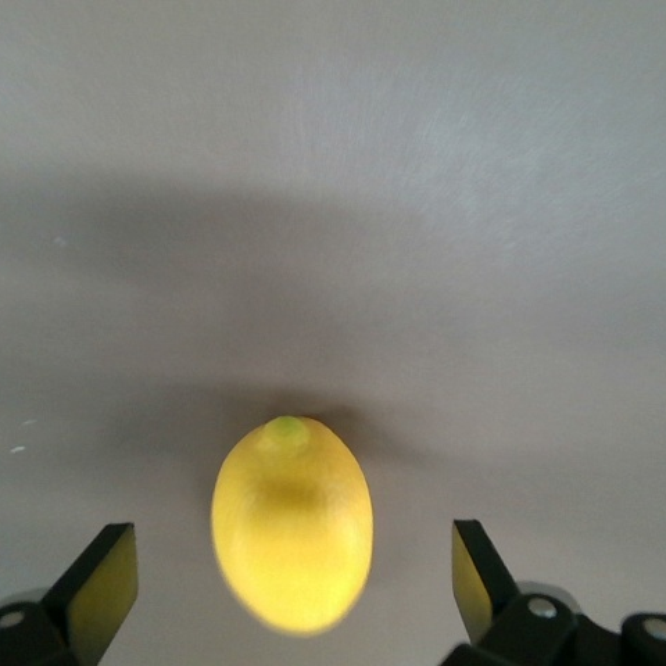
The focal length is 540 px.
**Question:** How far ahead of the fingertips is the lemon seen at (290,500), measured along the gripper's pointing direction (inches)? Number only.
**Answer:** 1.2

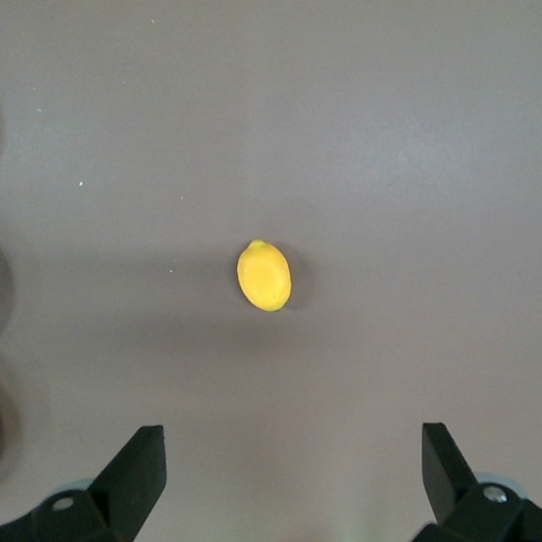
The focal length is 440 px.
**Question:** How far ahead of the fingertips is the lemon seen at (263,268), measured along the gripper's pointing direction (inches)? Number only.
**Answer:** 14.4

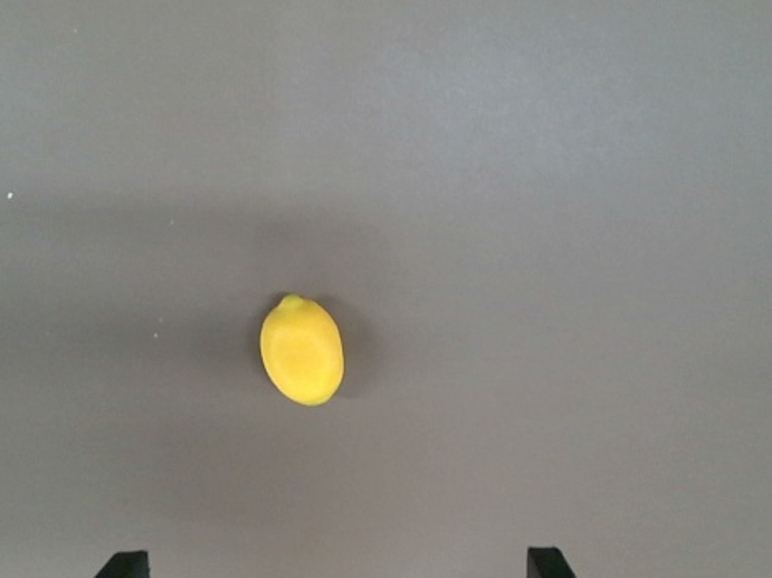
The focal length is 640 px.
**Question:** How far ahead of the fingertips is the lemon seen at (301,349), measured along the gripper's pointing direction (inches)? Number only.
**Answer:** 12.9

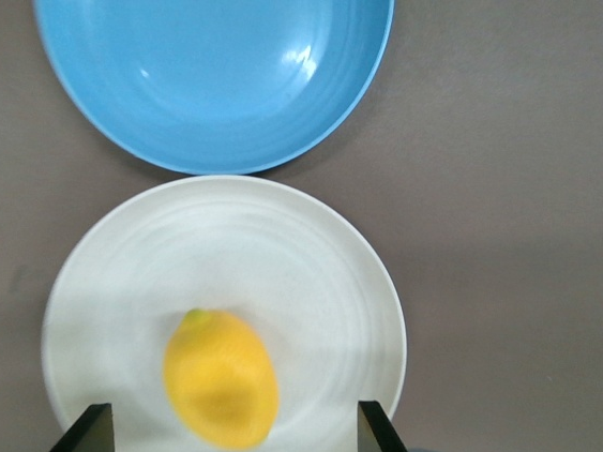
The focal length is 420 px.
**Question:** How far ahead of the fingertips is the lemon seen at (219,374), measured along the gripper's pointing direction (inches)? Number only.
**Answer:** 3.4

